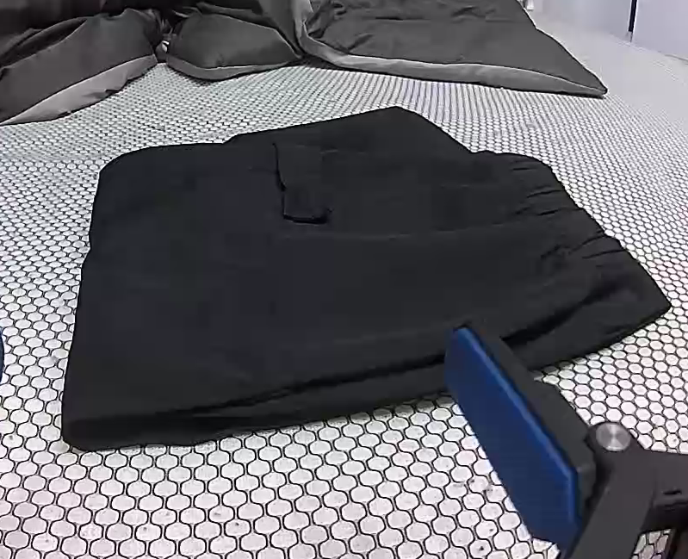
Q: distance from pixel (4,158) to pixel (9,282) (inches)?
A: 8.8 inches
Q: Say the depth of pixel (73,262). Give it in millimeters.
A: 316 millimeters
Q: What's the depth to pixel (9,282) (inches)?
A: 11.2 inches
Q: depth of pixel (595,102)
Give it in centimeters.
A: 68.4 centimeters
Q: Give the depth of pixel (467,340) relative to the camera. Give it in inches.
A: 4.4 inches
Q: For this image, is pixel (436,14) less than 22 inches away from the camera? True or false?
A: false
